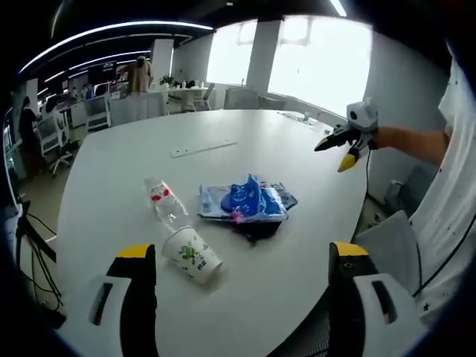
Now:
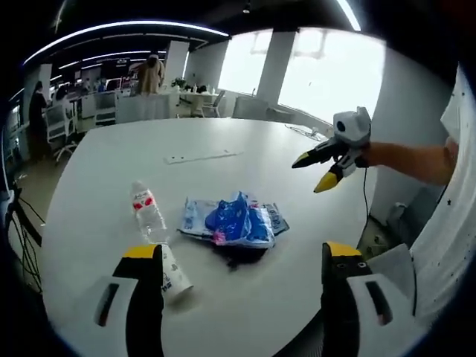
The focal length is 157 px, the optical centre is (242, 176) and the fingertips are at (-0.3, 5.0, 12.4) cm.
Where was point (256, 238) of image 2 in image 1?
[271, 213]
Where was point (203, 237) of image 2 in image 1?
[222, 219]
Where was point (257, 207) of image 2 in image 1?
[266, 187]
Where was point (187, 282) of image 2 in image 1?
[217, 259]
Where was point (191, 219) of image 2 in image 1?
[208, 204]
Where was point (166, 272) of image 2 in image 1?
[199, 251]
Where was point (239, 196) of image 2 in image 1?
[249, 179]
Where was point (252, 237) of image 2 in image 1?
[267, 212]
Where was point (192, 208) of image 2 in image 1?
[206, 194]
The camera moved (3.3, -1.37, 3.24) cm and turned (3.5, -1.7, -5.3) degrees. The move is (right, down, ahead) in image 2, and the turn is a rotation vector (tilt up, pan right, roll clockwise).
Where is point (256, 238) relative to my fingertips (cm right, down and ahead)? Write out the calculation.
Match in image 1: (271, 213)
Lens distortion: small
Corrected for the turn = (271, 213) rotated by (-3.5, 1.7, 5.3) degrees = (272, 226)
Disparity in x = 272 − 256 = 16 px
Pixels from centre = 272 − 242 = 30 px
Depth = (focal length × move right − pixels from centre × move ahead) ÷ disparity = (157 × 3.3 − 30 × 3.24) ÷ 16 = (518.1 − 97.2) ÷ 16 = 420.9 ÷ 16 = 26.3 cm
Right of the camera ≈ 2.6 cm
Down from the camera ≈ 11.1 cm
From the fingertips = (right, down, depth) − fingertips = (2.6, 11.1, 26.3) − (-0.3, 5.0, 12.4) = (2.9, 6.1, 13.9) cm
Between the fingers? no
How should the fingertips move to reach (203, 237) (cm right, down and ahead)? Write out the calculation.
Match in image 1: (222, 219)
Lens distortion: too large to triangulate
Estimated depth ≈ 27.0 cm
Right of the camera ≈ -7.2 cm
Down from the camera ≈ 11.3 cm
From the fingertips = (right, down, depth) − fingertips = (-7.2, 11.3, 27.0) − (-0.3, 5.0, 12.4) = (-6.9, 6.3, 14.6) cm
Between the fingers? no
